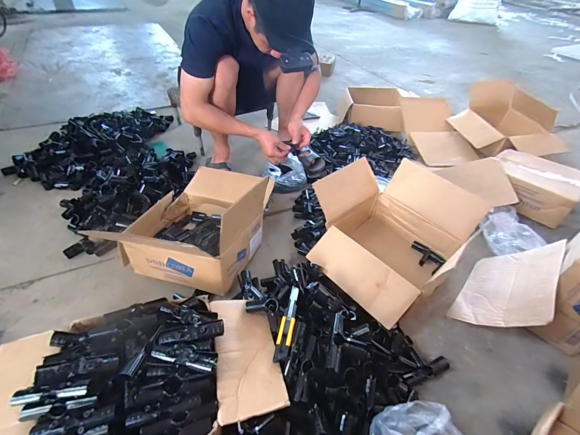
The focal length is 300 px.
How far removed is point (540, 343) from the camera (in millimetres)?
860

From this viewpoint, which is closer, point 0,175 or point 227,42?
point 227,42

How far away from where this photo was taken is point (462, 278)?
1.010 m

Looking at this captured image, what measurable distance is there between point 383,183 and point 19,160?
1511 mm

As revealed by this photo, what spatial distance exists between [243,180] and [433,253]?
2.328ft

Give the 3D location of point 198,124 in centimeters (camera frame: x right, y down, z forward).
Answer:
(-31.8, -32.3, 105.0)

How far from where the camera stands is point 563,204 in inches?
45.96

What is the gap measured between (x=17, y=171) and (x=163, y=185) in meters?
0.692

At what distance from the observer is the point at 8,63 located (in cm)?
205.3

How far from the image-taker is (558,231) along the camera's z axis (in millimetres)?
1183

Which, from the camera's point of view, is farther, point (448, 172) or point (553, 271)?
point (448, 172)

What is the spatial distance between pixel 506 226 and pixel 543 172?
1.302 ft

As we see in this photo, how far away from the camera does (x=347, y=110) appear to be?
69.65 inches

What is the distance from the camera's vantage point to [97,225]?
40.42 inches

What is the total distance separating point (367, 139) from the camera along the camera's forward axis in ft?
5.115

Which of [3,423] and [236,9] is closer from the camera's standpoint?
[3,423]

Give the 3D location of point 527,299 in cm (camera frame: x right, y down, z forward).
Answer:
(61.8, 21.4, 78.6)

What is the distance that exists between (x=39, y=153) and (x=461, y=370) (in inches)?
68.83

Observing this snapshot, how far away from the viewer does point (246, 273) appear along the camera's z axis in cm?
89.2

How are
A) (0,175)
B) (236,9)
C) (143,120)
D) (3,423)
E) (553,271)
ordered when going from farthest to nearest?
(143,120) → (0,175) → (236,9) → (553,271) → (3,423)

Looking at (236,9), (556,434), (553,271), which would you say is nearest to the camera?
(556,434)

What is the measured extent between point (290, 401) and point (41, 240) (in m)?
0.998

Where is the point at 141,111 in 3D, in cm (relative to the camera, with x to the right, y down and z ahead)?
(-79.1, -56.5, 160.5)
